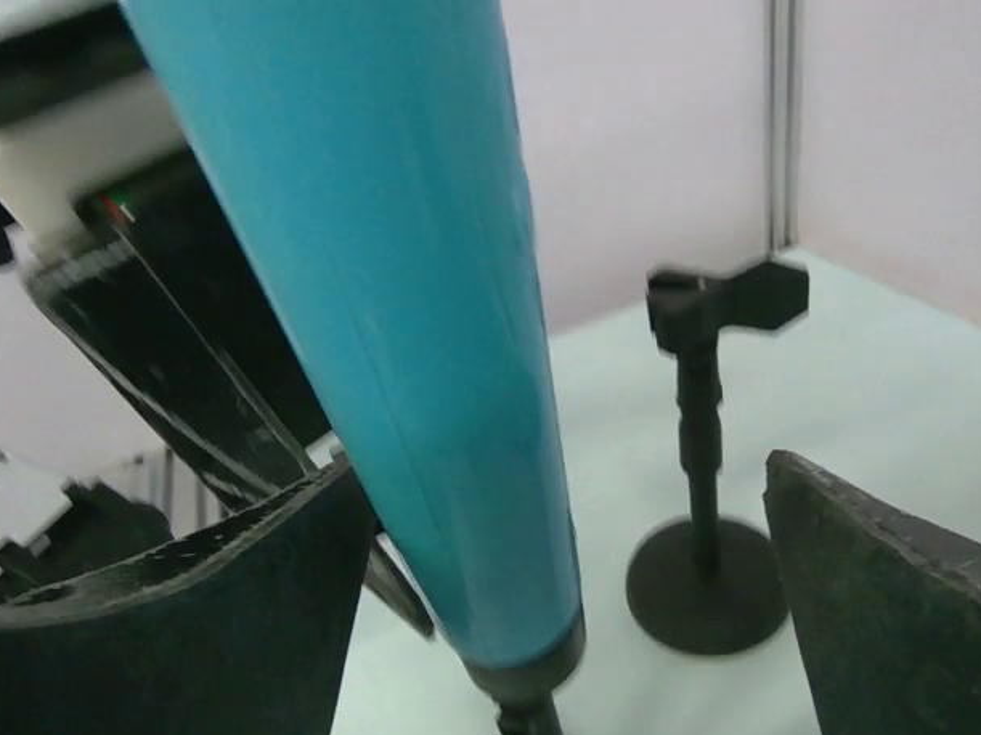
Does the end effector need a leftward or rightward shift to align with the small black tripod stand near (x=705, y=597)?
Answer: Right
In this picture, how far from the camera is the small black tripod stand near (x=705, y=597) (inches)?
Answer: 17.5 inches
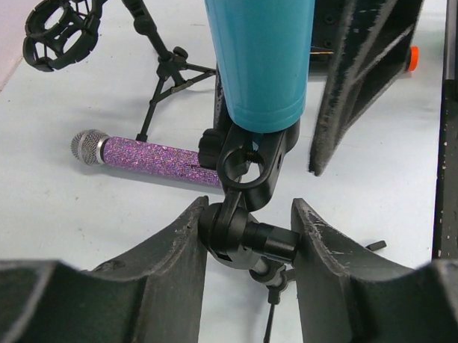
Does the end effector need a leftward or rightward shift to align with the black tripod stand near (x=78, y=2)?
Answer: Left
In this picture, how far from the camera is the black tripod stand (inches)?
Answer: 13.7 inches
